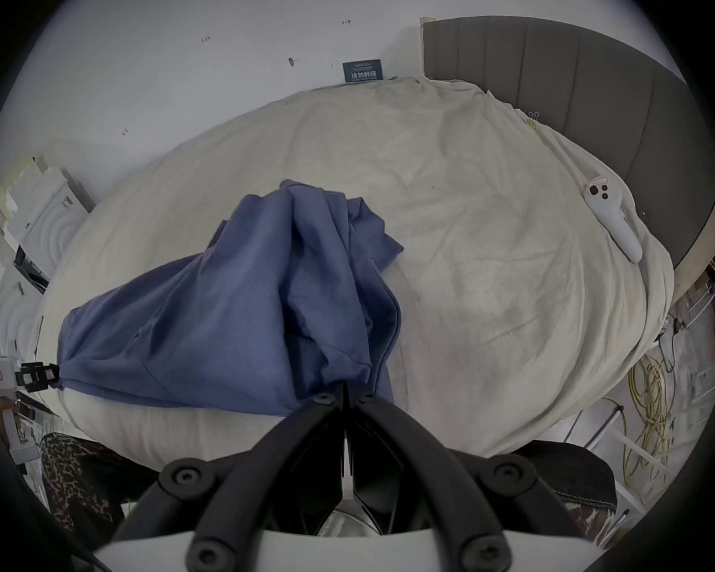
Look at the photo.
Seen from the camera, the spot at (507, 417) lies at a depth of 119 millimetres.
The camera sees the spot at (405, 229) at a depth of 208 millimetres.
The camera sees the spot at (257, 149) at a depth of 364 millimetres.
